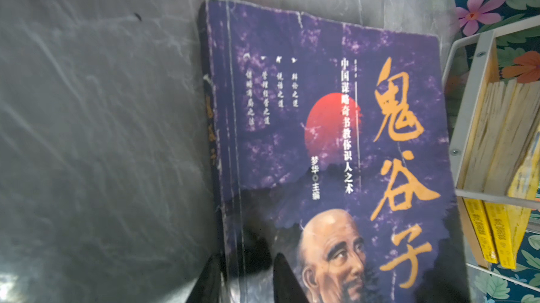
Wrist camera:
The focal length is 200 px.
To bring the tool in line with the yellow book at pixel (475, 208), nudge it right.
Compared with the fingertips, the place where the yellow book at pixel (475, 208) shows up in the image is higher.
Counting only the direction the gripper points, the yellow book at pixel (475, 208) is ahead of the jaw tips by 10 centimeters.
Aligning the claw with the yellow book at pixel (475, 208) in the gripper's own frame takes 24 centimeters to the right and 6 centimeters down.
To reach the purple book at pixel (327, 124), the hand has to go right.
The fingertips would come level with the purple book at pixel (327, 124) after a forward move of 4 centimeters.
